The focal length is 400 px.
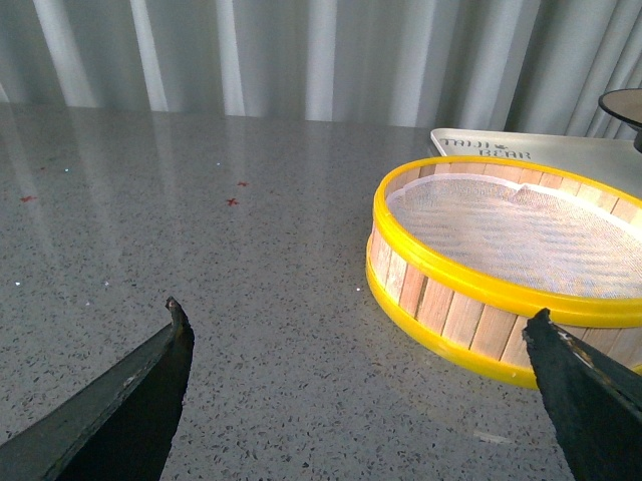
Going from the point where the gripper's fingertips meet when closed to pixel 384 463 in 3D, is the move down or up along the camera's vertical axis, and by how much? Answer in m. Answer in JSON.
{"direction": "down", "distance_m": 0.085}

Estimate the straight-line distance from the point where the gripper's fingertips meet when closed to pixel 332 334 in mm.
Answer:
172

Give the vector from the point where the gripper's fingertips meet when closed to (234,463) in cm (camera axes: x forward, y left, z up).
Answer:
(9.0, 5.1, -8.3)

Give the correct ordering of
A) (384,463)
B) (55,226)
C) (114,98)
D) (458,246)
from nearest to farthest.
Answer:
(384,463) → (458,246) → (55,226) → (114,98)

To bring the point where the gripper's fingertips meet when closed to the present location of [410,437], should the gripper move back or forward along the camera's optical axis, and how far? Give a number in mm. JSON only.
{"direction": "forward", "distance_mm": 106}

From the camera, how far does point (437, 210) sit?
0.369m

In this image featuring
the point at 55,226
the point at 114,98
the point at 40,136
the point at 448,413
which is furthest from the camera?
the point at 114,98

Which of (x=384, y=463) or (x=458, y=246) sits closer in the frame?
(x=384, y=463)

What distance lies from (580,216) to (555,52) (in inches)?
17.01

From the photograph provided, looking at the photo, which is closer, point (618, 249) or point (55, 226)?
point (618, 249)

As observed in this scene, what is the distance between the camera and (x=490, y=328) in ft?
0.754

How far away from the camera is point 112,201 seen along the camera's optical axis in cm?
42.1

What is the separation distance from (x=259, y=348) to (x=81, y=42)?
0.687 metres

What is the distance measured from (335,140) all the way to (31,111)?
55.6 cm

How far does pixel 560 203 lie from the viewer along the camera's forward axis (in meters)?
0.373

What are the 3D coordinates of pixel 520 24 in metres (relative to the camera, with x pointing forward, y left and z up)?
(0.611, -0.307, 0.343)

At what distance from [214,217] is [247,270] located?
3.90 inches

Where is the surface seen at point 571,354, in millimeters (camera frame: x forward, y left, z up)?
(83, -53, -23)

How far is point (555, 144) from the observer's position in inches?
26.47

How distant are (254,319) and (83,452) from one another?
219mm

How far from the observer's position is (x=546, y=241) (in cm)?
33.5

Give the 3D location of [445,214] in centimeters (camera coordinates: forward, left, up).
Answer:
(36.6, -11.4, 2.9)

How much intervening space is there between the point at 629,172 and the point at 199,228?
613mm

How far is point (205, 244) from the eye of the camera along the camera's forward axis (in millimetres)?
359

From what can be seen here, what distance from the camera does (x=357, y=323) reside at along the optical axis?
0.279 m

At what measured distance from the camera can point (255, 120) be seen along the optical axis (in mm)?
731

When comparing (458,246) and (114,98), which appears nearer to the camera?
(458,246)
